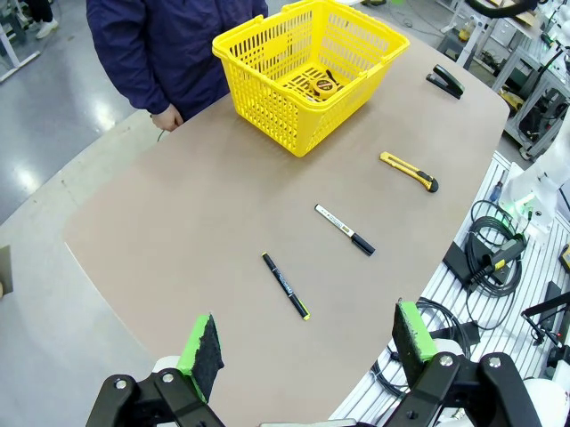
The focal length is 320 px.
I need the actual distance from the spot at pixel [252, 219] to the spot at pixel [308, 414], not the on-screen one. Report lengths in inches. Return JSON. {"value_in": 13.9}
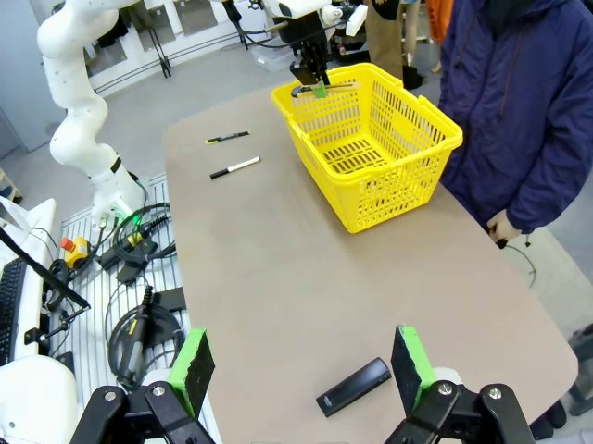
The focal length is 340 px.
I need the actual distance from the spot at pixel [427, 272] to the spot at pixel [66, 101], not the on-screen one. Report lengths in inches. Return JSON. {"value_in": 36.8}
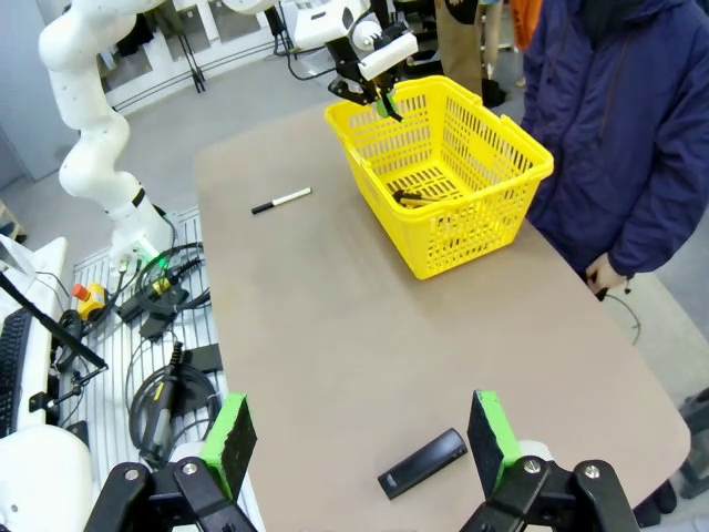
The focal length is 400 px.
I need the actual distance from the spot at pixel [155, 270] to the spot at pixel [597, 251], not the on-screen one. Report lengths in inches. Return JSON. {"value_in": 41.9}
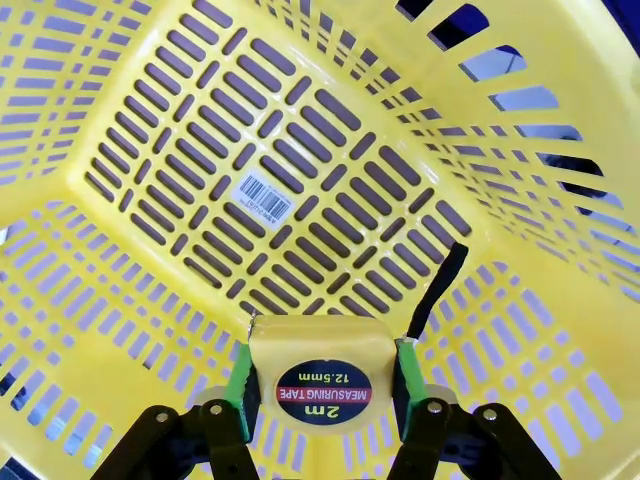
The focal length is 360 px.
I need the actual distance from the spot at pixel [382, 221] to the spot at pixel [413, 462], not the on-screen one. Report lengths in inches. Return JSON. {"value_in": 7.1}
